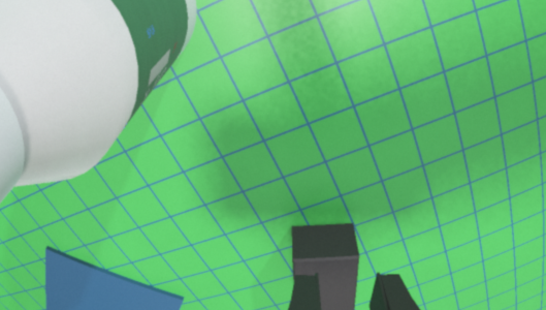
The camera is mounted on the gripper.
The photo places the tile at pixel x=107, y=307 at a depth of 238 millimetres.
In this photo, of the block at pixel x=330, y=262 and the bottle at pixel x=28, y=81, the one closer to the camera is the bottle.
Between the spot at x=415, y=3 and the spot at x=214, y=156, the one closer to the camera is the spot at x=415, y=3.
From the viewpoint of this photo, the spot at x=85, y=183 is 191 millimetres away.
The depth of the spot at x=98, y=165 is 186 millimetres.
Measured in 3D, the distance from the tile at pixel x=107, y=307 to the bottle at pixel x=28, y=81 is 216 millimetres.
